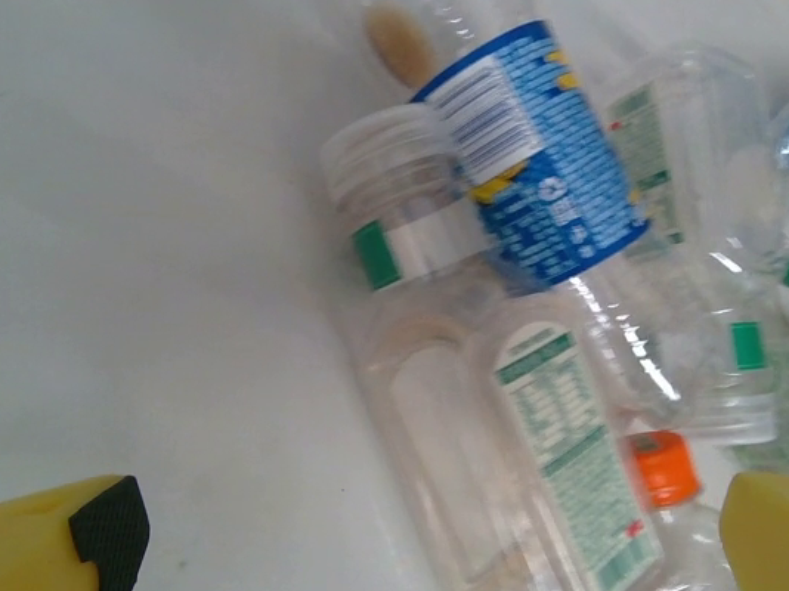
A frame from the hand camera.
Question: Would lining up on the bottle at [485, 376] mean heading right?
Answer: Yes

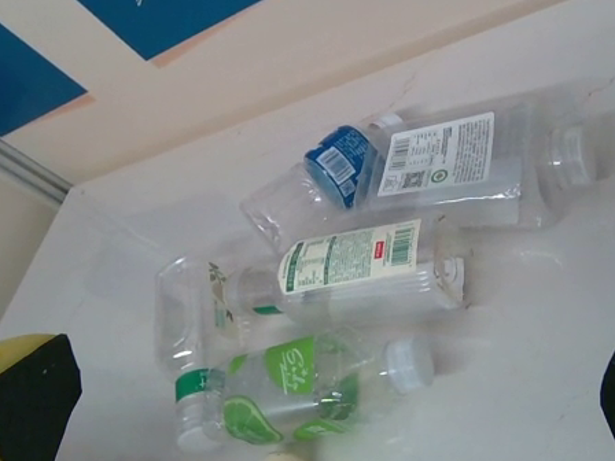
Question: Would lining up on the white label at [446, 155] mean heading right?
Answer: Yes

